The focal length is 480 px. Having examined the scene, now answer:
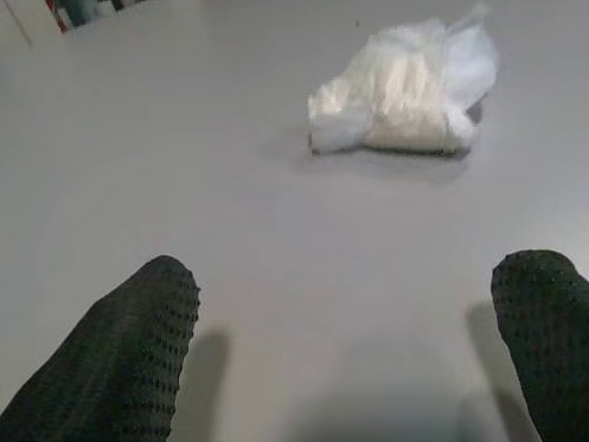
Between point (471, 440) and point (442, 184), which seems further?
point (442, 184)

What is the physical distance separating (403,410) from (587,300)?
5.2 centimetres

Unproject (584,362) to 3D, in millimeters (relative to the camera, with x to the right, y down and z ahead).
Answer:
(42, 21, 68)

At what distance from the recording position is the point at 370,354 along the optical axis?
0.122 metres

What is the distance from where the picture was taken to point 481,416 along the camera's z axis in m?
0.103

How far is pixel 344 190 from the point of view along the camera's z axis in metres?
0.186

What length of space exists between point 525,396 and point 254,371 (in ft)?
0.224

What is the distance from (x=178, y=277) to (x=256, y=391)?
4.6 cm

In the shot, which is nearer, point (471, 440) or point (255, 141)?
point (471, 440)

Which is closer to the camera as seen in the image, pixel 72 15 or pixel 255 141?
pixel 255 141

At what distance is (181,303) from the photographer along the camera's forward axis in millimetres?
93

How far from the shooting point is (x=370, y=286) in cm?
14.1

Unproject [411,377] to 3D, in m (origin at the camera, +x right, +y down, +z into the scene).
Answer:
(0.028, 0.038, 0.114)

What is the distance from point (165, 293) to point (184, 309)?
0.011 metres

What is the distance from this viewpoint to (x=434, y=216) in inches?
6.34

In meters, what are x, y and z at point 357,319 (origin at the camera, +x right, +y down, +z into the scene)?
(0.017, 0.028, 0.133)

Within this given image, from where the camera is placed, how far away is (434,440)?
101mm

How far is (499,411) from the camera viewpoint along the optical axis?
103 mm

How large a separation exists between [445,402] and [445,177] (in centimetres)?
9.3

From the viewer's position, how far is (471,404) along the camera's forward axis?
105 millimetres

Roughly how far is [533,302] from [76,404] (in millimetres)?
75

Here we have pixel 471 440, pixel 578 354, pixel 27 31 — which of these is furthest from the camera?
pixel 27 31

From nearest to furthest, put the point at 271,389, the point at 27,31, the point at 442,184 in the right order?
the point at 271,389, the point at 442,184, the point at 27,31
